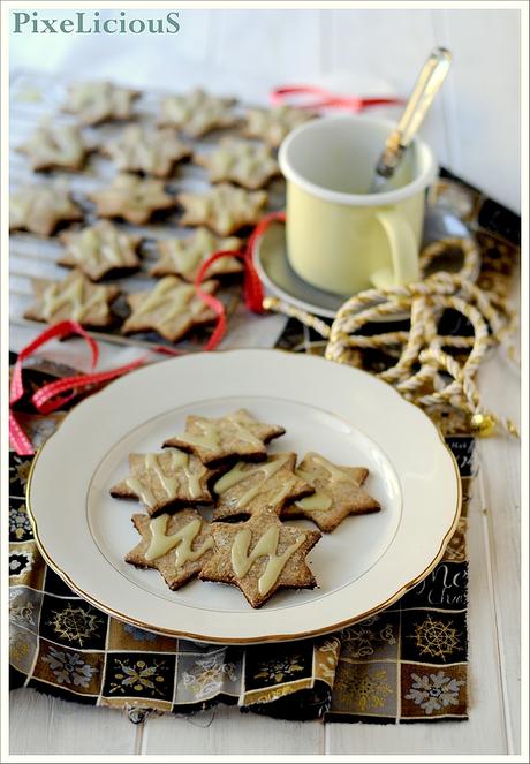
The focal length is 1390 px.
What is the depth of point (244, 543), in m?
0.678
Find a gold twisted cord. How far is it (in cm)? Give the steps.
Pixel: (424, 337)
Endpoints: (265, 300), (509, 350)
Apparent size = sqrt((509 - 265)^2 + (350 - 300)^2) = 249 px
Actual size ≈ 14.7 cm
Distance from the camera = focal length * actual size / apparent size = 1390 * 14.7 / 249 = 82.1 cm
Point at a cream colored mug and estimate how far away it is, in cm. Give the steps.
Pixel: (346, 207)
Endpoints: (334, 118), (369, 286)
Apparent size = sqrt((369 - 334)^2 + (286 - 118)^2) = 172 px
Actual size ≈ 10.4 cm
Distance from the camera = focal length * actual size / apparent size = 1390 * 10.4 / 172 = 84.0 cm
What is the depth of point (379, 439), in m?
0.746
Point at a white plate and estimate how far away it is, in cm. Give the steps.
Pixel: (311, 426)
Endpoints: (28, 496), (456, 489)
Apparent size = sqrt((456 - 28)^2 + (496 - 489)^2) = 428 px
Actual size ≈ 22.1 cm
Distance from the camera = focal length * actual size / apparent size = 1390 * 22.1 / 428 = 71.8 cm
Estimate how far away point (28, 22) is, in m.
0.937
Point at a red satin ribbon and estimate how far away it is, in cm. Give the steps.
Pixel: (92, 380)
Endpoints: (9, 413), (284, 219)
Apparent size = sqrt((284 - 9)^2 + (413 - 219)^2) = 337 px
Actual size ≈ 19.2 cm
Distance from the camera = focal length * actual size / apparent size = 1390 * 19.2 / 337 = 79.2 cm
